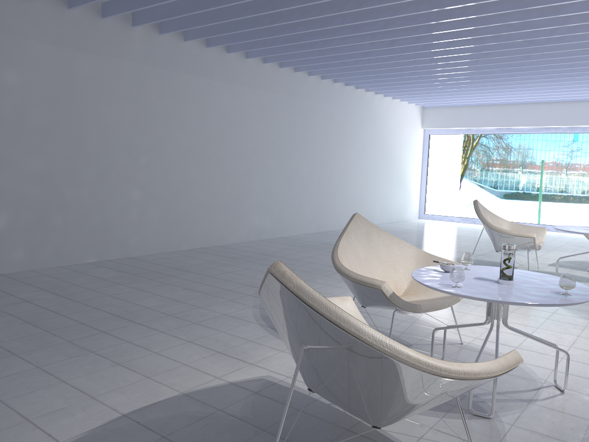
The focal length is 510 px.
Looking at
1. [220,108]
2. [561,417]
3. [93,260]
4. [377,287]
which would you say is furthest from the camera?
[220,108]

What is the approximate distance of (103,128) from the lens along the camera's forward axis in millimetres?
5229

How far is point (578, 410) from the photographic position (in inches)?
90.7

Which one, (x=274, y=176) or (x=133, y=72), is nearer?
(x=133, y=72)

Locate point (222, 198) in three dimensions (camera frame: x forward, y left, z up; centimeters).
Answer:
(665, 94, 30)

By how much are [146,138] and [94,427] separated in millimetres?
4125

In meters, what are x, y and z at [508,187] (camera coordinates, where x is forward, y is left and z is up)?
(11.88, -4.98, 0.78)

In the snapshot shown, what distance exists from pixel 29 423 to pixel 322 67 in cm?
622

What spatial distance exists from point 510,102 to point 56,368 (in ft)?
32.0

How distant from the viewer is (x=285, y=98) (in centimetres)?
746

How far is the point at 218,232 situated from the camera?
666 centimetres

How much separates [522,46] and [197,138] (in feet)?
12.7

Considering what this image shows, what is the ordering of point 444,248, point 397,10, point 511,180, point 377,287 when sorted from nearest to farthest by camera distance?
point 377,287 → point 397,10 → point 444,248 → point 511,180

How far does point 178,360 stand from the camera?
2716 mm

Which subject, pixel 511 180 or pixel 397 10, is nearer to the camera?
pixel 397 10

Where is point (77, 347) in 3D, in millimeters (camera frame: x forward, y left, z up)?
(2855, 1215, -707)

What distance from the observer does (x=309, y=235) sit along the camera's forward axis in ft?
26.3

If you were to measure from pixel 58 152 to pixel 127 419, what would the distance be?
3.55 metres

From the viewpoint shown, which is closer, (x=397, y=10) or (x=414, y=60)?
(x=397, y=10)

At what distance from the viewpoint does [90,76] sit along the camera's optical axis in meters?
5.07

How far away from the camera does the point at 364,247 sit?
333 centimetres

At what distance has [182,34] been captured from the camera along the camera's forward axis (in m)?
5.91

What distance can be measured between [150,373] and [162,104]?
3929mm
